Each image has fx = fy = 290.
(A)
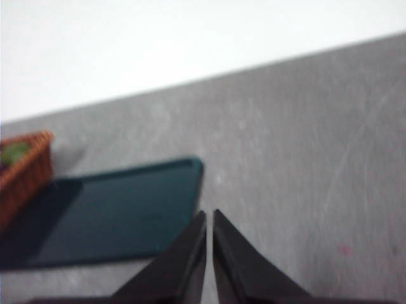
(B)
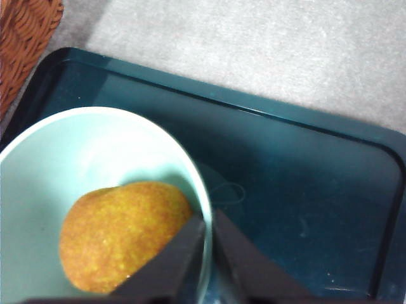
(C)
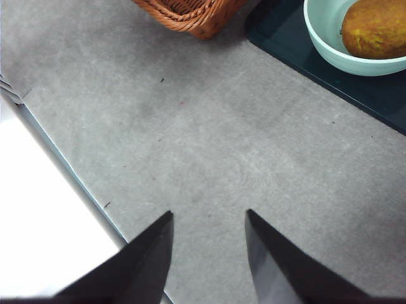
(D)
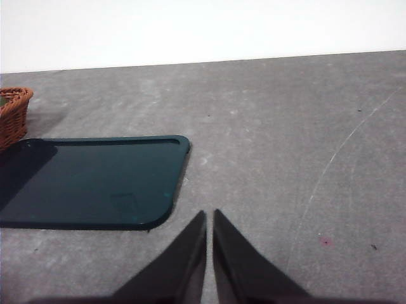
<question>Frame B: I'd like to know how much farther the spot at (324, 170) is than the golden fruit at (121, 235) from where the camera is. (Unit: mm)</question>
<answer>~38 mm</answer>
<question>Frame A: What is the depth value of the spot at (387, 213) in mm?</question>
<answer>~260 mm</answer>
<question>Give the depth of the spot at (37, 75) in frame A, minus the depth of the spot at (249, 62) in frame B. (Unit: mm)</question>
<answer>569 mm</answer>
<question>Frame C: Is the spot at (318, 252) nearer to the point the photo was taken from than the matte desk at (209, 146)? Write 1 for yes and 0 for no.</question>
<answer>1</answer>
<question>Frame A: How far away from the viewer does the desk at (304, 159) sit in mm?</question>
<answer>~354 mm</answer>
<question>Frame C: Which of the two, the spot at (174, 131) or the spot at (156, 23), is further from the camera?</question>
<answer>the spot at (156, 23)</answer>
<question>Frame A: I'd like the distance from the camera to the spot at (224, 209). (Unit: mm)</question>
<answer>~317 mm</answer>
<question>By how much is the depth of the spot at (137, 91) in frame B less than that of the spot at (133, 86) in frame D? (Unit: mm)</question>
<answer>401 mm</answer>
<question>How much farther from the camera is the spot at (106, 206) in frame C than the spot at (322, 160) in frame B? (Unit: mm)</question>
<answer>152 mm</answer>
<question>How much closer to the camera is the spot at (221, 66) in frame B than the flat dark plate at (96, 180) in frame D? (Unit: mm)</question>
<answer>143 mm</answer>
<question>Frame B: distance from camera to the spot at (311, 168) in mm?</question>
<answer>~164 mm</answer>
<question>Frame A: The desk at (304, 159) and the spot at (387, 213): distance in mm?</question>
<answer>~113 mm</answer>
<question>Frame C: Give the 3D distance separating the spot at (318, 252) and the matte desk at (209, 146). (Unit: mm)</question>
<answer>~142 mm</answer>
